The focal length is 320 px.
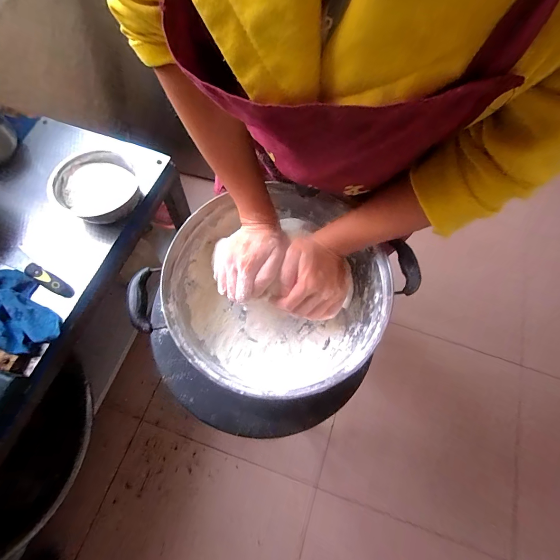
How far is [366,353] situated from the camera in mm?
355

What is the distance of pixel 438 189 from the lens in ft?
0.839

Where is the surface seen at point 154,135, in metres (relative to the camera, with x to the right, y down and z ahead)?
(-0.502, -0.578, 1.273)

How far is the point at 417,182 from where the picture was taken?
269 mm

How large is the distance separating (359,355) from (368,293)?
0.100 m

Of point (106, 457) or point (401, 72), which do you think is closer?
point (401, 72)

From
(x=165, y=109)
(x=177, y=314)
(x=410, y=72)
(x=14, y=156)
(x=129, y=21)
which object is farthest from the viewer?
(x=165, y=109)

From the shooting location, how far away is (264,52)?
163 millimetres

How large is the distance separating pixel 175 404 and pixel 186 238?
2.638 feet

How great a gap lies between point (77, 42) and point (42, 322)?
94.2 centimetres

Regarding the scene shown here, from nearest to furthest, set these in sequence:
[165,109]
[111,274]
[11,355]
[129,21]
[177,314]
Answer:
[129,21] → [177,314] → [11,355] → [111,274] → [165,109]

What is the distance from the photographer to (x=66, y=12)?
956 mm

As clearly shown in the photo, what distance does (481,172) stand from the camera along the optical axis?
231 millimetres

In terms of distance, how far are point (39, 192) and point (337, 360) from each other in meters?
0.807

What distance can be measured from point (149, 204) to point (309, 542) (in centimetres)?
103.0

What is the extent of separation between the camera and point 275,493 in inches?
38.45

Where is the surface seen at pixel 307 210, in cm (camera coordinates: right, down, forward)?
(4.0, -10.1, 45.9)

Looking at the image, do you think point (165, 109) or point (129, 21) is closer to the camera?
point (129, 21)

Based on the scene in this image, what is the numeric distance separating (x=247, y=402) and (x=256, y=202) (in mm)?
248

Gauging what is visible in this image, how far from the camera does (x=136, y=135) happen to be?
1.224m

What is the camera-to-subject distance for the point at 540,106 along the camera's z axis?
185 mm

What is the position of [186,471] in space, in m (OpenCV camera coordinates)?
(-0.287, 0.591, 0.977)
